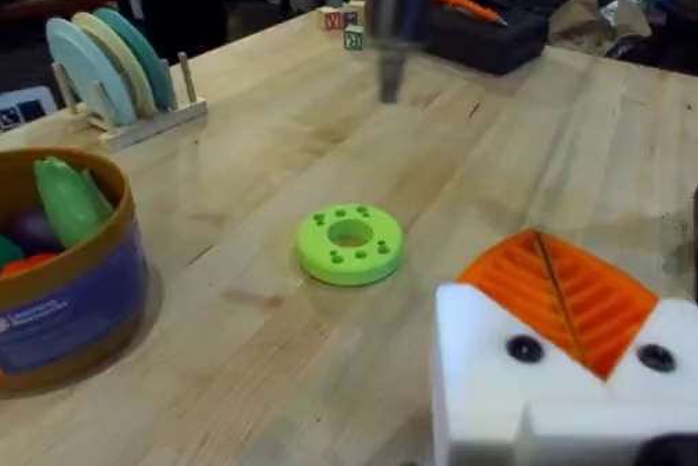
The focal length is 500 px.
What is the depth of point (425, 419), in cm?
31.2
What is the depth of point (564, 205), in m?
0.51
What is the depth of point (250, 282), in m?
0.39
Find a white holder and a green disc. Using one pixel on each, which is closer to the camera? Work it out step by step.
White holder: pixel (119, 136), depth: about 52.7 cm
Green disc: pixel (350, 235), depth: about 43.4 cm
Depths: 43.4 < 52.7
Answer: green disc
